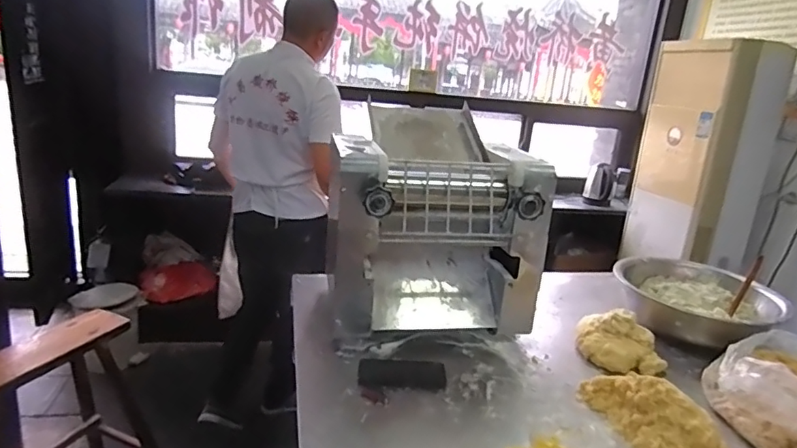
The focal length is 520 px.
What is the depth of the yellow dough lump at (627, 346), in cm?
113.0
